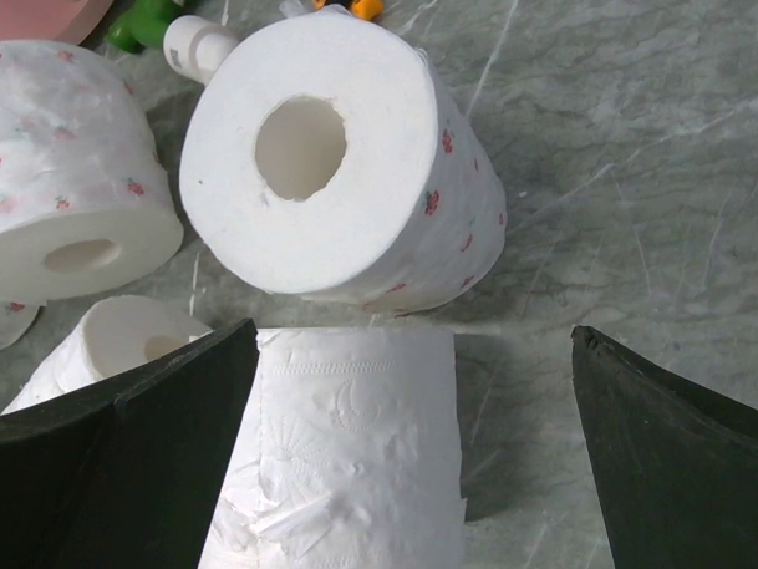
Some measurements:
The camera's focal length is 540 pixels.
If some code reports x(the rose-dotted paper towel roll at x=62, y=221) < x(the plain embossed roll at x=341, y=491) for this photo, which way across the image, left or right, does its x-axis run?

right

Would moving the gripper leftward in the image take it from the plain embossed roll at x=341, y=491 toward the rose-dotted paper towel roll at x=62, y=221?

yes

